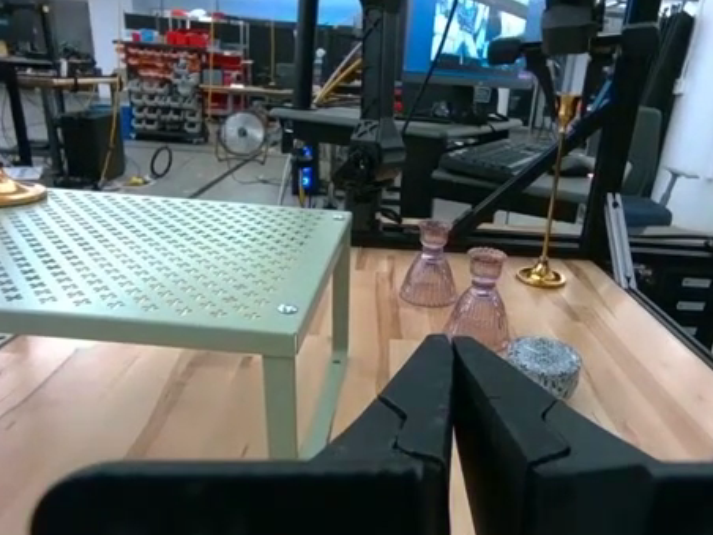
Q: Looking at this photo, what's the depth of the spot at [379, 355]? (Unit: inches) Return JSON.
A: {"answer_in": 18.0}
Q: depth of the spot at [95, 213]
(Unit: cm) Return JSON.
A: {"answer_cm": 37.3}
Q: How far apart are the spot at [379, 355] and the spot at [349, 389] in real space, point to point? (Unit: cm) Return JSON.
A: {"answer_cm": 5.7}
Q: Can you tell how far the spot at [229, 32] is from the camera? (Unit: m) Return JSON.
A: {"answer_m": 3.715}
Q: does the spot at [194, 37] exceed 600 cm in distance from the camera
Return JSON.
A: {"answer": false}
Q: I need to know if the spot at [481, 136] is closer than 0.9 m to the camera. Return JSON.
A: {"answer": false}
